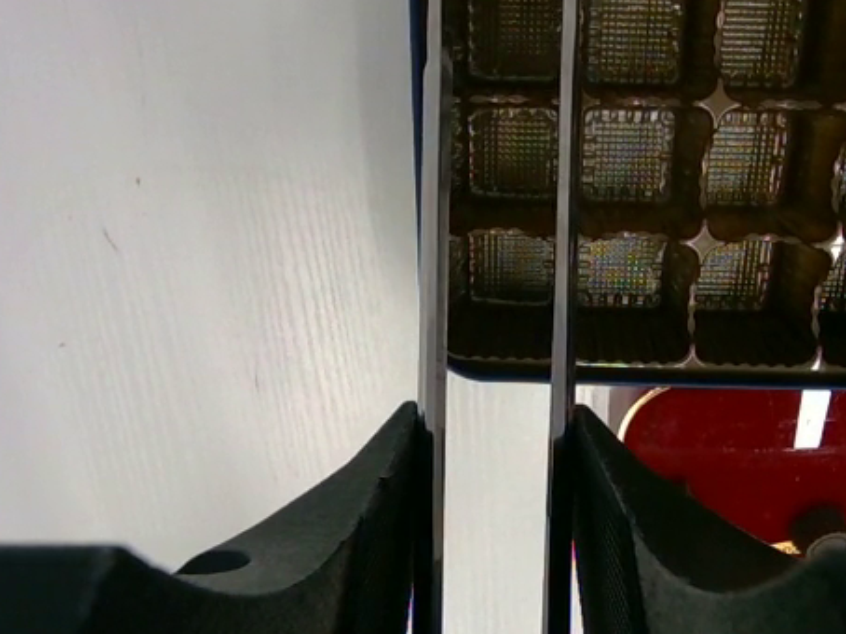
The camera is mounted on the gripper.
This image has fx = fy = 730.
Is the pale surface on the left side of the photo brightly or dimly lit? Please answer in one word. Brightly
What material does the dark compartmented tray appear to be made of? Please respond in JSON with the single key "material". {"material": "plastic"}
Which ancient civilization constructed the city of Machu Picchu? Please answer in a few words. The Inca civilization
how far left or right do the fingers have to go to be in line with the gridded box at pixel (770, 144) Right by 0.088 metres
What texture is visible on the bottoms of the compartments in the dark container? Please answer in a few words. A fine, raised grid texture
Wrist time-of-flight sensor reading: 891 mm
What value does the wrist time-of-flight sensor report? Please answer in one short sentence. The wrist time-of-flight sensor reports 891 mm.
